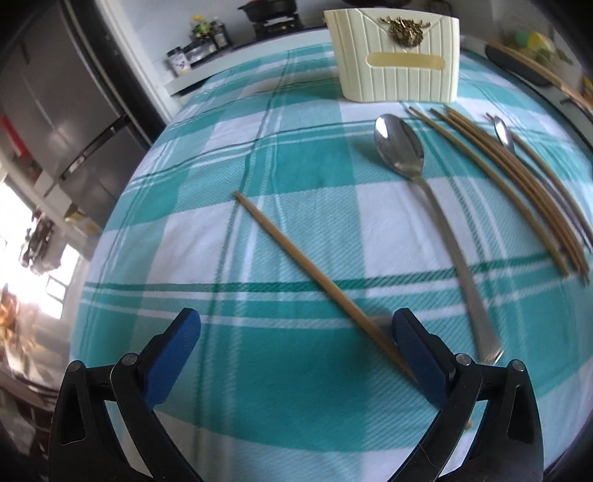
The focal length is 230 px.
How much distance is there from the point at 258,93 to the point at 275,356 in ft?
1.31

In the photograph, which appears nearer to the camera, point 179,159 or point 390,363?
point 390,363

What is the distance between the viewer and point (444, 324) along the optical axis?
0.329ft

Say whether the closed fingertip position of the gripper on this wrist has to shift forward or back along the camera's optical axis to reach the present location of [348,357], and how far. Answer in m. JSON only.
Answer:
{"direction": "back", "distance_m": 0.024}

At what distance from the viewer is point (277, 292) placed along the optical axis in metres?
0.14

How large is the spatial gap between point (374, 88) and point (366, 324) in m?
0.26

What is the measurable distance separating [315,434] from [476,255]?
14.1cm

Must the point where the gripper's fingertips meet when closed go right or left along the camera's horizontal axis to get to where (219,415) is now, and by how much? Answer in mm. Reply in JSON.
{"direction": "left", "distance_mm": 44}

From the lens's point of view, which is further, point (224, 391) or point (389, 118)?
point (389, 118)

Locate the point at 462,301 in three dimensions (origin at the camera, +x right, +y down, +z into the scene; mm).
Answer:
(96, 32, 103)

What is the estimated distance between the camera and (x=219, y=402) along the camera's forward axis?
107 mm

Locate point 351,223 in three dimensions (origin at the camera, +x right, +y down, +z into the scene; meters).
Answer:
(0.038, -0.015, 0.150)

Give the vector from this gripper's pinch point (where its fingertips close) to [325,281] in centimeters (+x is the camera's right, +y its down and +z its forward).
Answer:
(1.9, -1.3, 0.3)

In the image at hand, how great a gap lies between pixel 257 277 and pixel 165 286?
0.08 meters

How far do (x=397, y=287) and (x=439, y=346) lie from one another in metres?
0.05

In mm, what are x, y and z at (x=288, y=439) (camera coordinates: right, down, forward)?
(-3, 102, 88)

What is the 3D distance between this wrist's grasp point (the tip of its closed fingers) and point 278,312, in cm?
1.0

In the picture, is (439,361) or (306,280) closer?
(439,361)

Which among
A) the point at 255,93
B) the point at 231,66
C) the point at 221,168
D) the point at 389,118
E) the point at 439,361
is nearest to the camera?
the point at 439,361

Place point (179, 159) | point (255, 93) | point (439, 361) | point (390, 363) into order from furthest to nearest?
1. point (255, 93)
2. point (179, 159)
3. point (390, 363)
4. point (439, 361)

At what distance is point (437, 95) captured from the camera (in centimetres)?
20.0

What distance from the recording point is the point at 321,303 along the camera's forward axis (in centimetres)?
12.7

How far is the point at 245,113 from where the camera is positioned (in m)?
0.29

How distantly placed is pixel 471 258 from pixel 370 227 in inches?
2.83

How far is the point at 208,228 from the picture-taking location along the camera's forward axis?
7.17 inches

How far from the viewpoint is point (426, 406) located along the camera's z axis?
8.0cm

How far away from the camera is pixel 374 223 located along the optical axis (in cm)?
14.6
